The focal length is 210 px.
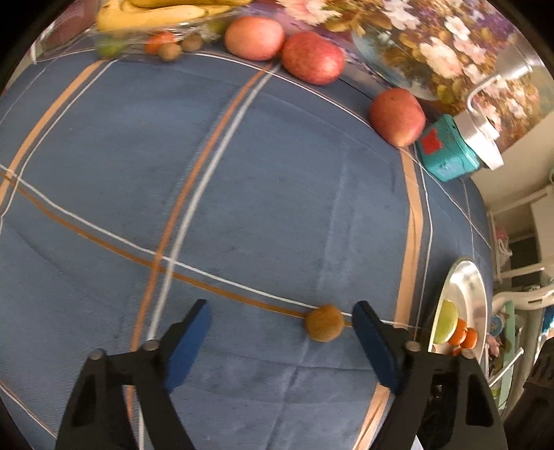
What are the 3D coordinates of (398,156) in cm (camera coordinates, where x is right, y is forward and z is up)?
(14.9, 22.4, 11.0)

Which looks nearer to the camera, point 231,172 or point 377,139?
point 231,172

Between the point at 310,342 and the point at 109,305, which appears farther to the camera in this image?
the point at 310,342

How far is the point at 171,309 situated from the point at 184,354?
0.050m

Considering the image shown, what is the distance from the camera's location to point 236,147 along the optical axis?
151 millimetres

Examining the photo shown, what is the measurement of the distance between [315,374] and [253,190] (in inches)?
5.68

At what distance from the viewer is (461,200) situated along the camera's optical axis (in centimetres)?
29.5

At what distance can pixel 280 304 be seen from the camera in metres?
0.139

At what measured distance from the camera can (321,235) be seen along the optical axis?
16.0 cm

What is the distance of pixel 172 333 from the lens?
76 mm

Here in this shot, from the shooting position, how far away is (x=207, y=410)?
10.4 cm

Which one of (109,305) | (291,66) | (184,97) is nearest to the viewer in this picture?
(109,305)

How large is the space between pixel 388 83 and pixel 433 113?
0.094m

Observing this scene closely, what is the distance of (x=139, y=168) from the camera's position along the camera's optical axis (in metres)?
0.122

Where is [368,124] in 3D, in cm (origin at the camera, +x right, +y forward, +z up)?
(11.2, 22.2, 15.1)

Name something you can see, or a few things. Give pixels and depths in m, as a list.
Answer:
- small brown round fruit (324, 323): 0.127 m

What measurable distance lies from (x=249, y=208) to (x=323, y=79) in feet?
0.626

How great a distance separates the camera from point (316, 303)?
0.484ft
